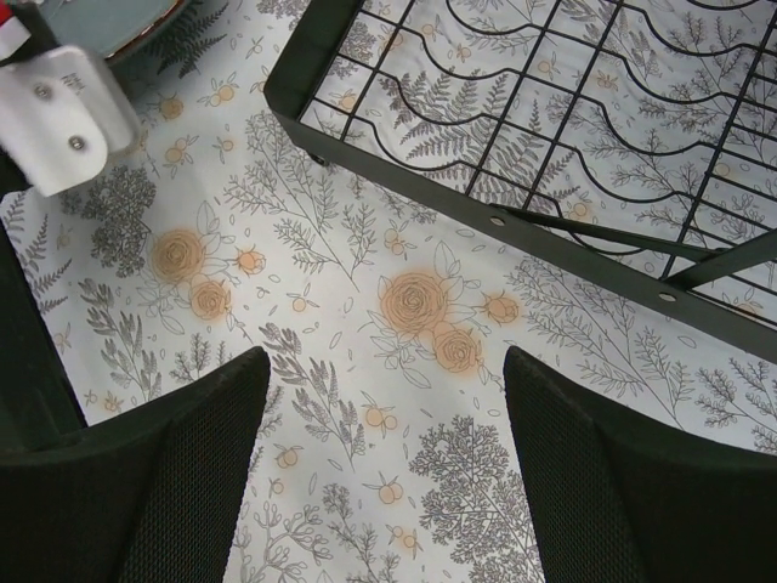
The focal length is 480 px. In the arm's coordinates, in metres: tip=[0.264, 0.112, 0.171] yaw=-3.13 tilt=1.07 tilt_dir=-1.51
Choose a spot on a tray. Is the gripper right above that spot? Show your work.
Tray: pixel (595, 132)
Spot straight below the gripper: (412, 376)
Offset right in the image ≈ 0.124 m
Offset up in the image ≈ 0.159 m
Image right, in the arm's axes = (cos(yaw), sin(yaw)) = (cos(-3.13), sin(-3.13)) = (-1.000, -0.012)
Image up, in the arm's axes = (-sin(yaw), cos(yaw)) = (0.012, -1.000)
Move = offset right × image right + offset up × image up = 0.124 × (-1.000, -0.012) + 0.159 × (0.012, -1.000) = (-0.122, -0.160) m
Goal = tip + move = (0.264, 0.112) + (-0.122, -0.160) = (0.142, -0.048) m
Distance to move = √((-0.122)² + (-0.160)²) = 0.201 m
Lined up (within 0.02 m)? 0.201 ≥ 0.02, so no
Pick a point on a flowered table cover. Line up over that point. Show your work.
Flowered table cover: pixel (214, 245)
Spot straight below the gripper: (412, 376)
Offset right in the image ≈ -0.139 m
Offset up in the image ≈ 0.090 m
Image right, in the arm's axes = (cos(yaw), sin(yaw)) = (cos(-3.13), sin(-3.13)) = (-1.000, -0.012)
Image up, in the arm's axes = (-sin(yaw), cos(yaw)) = (0.012, -1.000)
Move = offset right × image right + offset up × image up = -0.139 × (-1.000, -0.012) + 0.090 × (0.012, -1.000) = (0.140, -0.088) m
Goal = tip + move = (0.264, 0.112) + (0.140, -0.088) = (0.404, 0.024) m
Distance to move = √(0.140² + (-0.088)²) = 0.165 m
Lined up already (within 0.02 m)? 0.165 ≥ 0.02, so no
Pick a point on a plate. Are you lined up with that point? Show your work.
Plate: pixel (109, 27)
Spot straight below the gripper: (412, 376)
Offset right in the image ≈ -0.217 m
Offset up in the image ≈ 0.249 m
Image right, in the arm's axes = (cos(yaw), sin(yaw)) = (cos(-3.13), sin(-3.13)) = (-1.000, -0.012)
Image up, in the arm's axes = (-sin(yaw), cos(yaw)) = (0.012, -1.000)
Move = offset right × image right + offset up × image up = -0.217 × (-1.000, -0.012) + 0.249 × (0.012, -1.000) = (0.220, -0.246) m
Goal = tip + move = (0.264, 0.112) + (0.220, -0.246) = (0.484, -0.134) m
Distance to move = √(0.220² + (-0.246)²) = 0.330 m
Lined up (within 0.02 m)? 0.330 ≥ 0.02, so no
